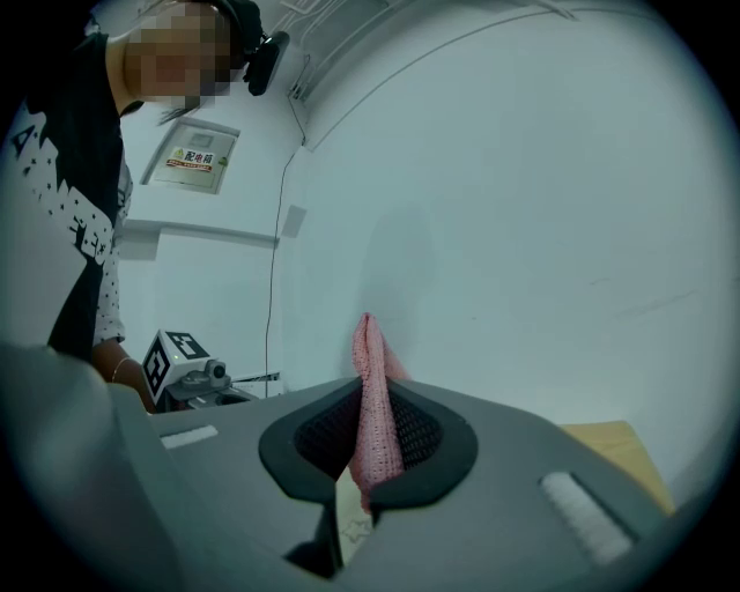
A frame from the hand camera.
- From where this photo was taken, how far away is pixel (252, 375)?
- About 30.7 in from the camera.
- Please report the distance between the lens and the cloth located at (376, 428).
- It's 2.9 in away.
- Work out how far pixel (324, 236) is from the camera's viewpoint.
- Approximately 30.2 in.
